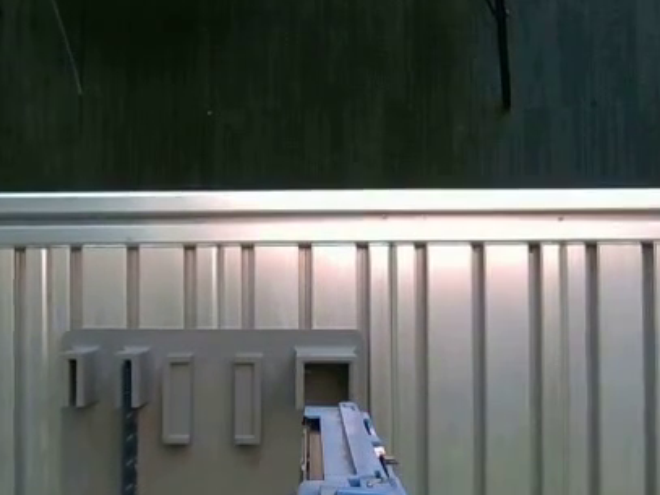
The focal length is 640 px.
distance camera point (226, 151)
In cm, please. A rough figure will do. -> Roughly 127 cm.
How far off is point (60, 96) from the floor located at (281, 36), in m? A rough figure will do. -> Approximately 0.45 m.
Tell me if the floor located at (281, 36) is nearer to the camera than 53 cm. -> No.
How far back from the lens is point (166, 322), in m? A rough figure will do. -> The depth is 0.44 m.
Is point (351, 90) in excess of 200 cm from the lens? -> No.
